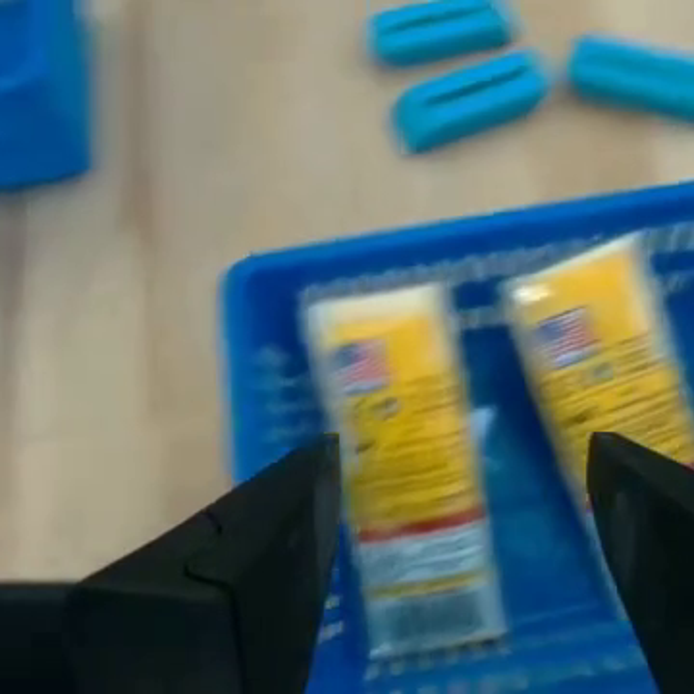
Q1. Would the tool's pointing direction hit within 4.2 centimeters of the light-blue block at (625, 76)?
A1. no

Q2. Verify: TCP axis passes within 3 centimeters of the glossy yellow crayon box at (382, 338).
A2. yes

Q3. How much more forward travel do the fingers need to be level with the glossy yellow crayon box at (382, 338)?
A3. About 5.2 centimeters along the axis.

Q4. Could you estimate how far the light-blue block at (625, 76) is from the camera?
A4. Maybe 22.7 centimeters.

